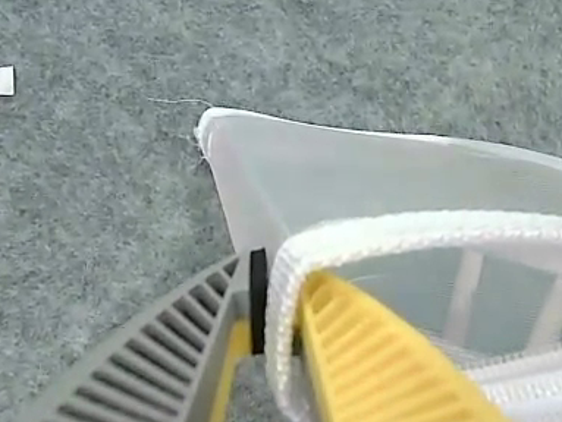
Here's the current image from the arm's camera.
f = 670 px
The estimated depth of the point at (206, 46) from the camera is 271mm.
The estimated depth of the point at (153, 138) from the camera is 266mm.
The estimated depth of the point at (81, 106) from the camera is 260mm.
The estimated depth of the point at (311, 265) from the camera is 124mm.
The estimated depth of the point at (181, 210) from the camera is 268mm.
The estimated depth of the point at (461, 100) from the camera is 294mm.
